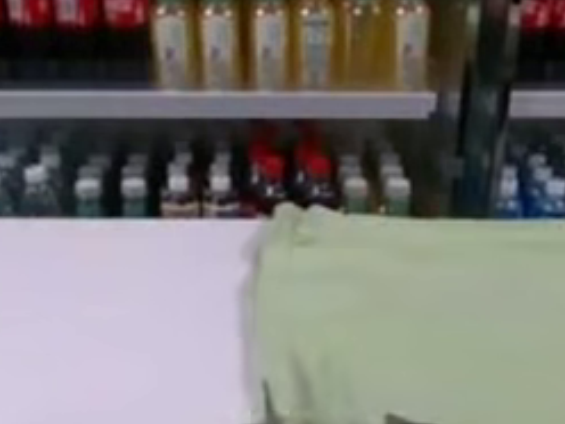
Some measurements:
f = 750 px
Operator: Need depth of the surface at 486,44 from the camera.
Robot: about 106.7 centimeters
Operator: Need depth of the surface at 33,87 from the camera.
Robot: about 113.6 centimeters
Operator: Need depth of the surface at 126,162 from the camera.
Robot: about 136.6 centimeters
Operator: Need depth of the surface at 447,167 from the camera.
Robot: about 113.6 centimeters
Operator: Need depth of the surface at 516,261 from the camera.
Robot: about 43.6 centimeters
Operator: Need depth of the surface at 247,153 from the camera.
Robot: about 131.9 centimeters
